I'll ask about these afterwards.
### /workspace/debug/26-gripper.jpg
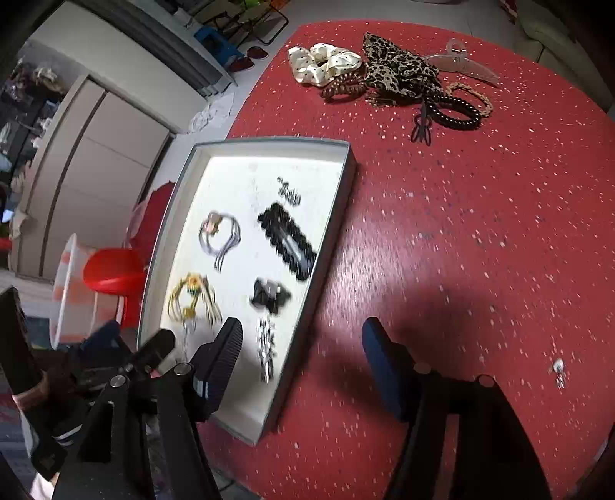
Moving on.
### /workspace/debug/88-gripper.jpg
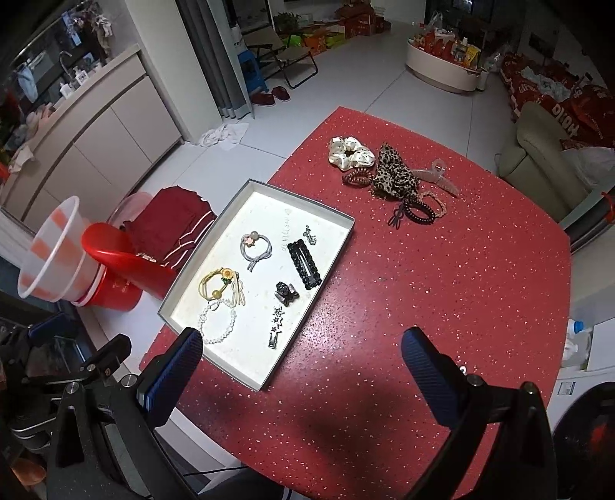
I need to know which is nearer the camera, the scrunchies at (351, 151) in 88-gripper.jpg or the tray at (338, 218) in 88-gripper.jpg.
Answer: The nearer to the camera, of the scrunchies at (351, 151) in 88-gripper.jpg and the tray at (338, 218) in 88-gripper.jpg, is the tray.
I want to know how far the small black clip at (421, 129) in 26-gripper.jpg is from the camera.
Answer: Seen from the camera, the small black clip at (421, 129) in 26-gripper.jpg lies at a depth of 0.190 metres.
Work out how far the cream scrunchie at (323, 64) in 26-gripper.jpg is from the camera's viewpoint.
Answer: The distance between the lens and the cream scrunchie at (323, 64) in 26-gripper.jpg is 0.230 metres.
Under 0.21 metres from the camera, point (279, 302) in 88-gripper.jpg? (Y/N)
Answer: N.
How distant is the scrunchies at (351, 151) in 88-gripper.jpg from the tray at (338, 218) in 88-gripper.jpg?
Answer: Going straight from the tray at (338, 218) in 88-gripper.jpg to the scrunchies at (351, 151) in 88-gripper.jpg covers 0.176 metres.
